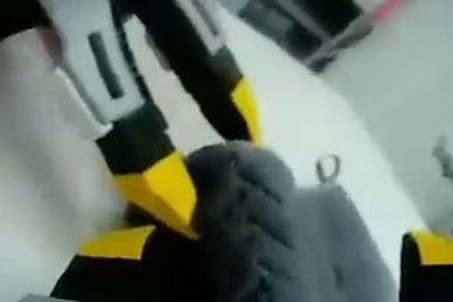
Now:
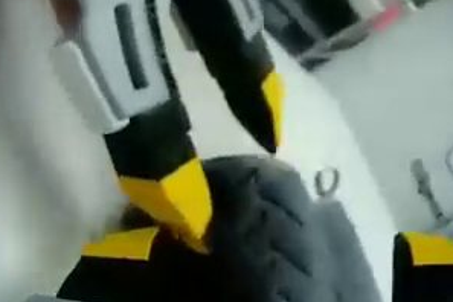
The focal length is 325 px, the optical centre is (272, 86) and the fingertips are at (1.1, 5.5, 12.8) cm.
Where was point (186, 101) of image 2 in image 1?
[160, 104]
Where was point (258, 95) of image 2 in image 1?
[229, 103]
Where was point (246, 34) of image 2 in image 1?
[210, 49]
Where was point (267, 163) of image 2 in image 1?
[246, 148]
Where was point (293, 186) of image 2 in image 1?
[272, 167]
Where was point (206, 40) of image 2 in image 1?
[177, 60]
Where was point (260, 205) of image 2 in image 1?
[239, 185]
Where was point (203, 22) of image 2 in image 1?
[171, 43]
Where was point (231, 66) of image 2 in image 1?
[200, 80]
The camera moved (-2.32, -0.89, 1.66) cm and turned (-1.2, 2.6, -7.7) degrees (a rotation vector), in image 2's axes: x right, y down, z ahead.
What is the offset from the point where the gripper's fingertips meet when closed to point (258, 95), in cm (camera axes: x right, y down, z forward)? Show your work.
Same point in image 1: (229, 103)
Lens distortion: small
Corrected for the turn = (229, 103) rotated by (1.2, -2.6, 7.7) degrees = (213, 89)
Parallax in x = 213 - 258 = -45 px
Pixels from centre = 213 - 272 = -59 px
Depth = (focal length · move right - pixels from centre · move ahead) / parallax = (325 · (-2.32) - (-59) · 1.66) / (-45) = (-754 - (-97.94)) / (-45) = -656.06 / (-45) = 14.6 cm
Right of the camera = (x - centre x) · depth / focal length = (258 - 272) · 14.6 / 325 = -0.6 cm
Down from the camera = (y - centre y) · depth / focal length = (95 - 86) · 14.6 / 325 = 0.4 cm
Offset = (right, down, depth) - fingertips = (-0.6, 0.4, 14.6) - (1.1, 5.5, 12.8) = (-1.7, -5.1, 1.8) cm
Between the fingers? no
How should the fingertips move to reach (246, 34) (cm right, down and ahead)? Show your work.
Same point in image 1: (210, 49)
Lens distortion: small
Corrected for the turn = (210, 49) rotated by (1.2, -2.6, 7.7) degrees = (200, 33)
Parallax in x = 200 - 246 = -46 px
Pixels from centre = 200 - 272 = -72 px
Depth = (focal length · move right - pixels from centre · move ahead) / parallax = (325 · (-2.32) - (-72) · 1.66) / (-46) = (-754 - (-119.52)) / (-46) = -634.48 / (-46) = 13.8 cm
Right of the camera = (x - centre x) · depth / focal length = (246 - 272) · 13.8 / 325 = -1.1 cm
Down from the camera = (y - centre y) · depth / focal length = (34 - 86) · 13.8 / 325 = -2.2 cm
Offset = (right, down, depth) - fingertips = (-1.1, -2.2, 13.8) - (1.1, 5.5, 12.8) = (-2.2, -7.7, 1.0) cm
Between the fingers? no
